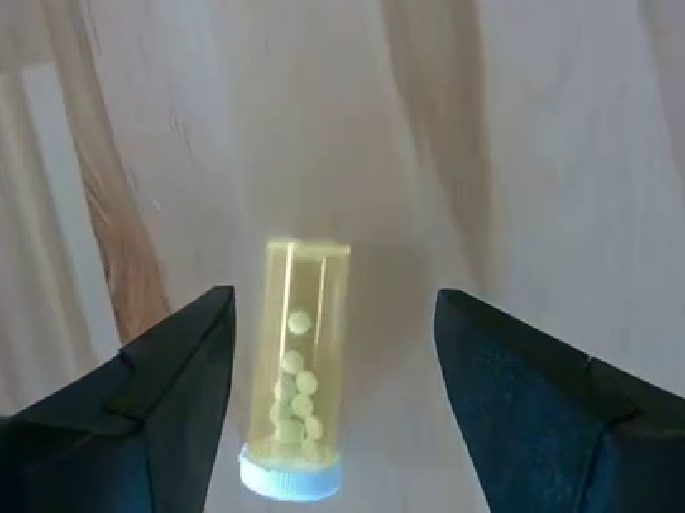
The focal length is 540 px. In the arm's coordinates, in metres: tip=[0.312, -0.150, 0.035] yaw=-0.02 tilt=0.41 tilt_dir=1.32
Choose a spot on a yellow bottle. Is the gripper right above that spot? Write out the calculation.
Yellow bottle: at (305, 366)
Spot straight below the gripper: (320, 297)
Gap right in the picture ≈ -0.005 m
Gap up in the picture ≈ -0.018 m
Picture right, in the arm's axes = (cos(yaw), sin(yaw)) = (cos(-0.02), sin(-0.02)) = (1.000, -0.020)
Picture up, in the arm's axes = (-sin(yaw), cos(yaw)) = (0.020, 1.000)
Move = gap right * picture right + gap up * picture up = -0.005 * (1.000, -0.020) + (-0.018) * (0.020, 1.000) = (-0.005, -0.018) m
Goal = tip + move = (0.312, -0.150) + (-0.005, -0.018) = (0.307, -0.168) m
Length of the move = sqrt((-0.005)^2 + (-0.018)^2) = 0.019 m
Lined up (within 0.02 m)? 0.019 < 0.02, so yes
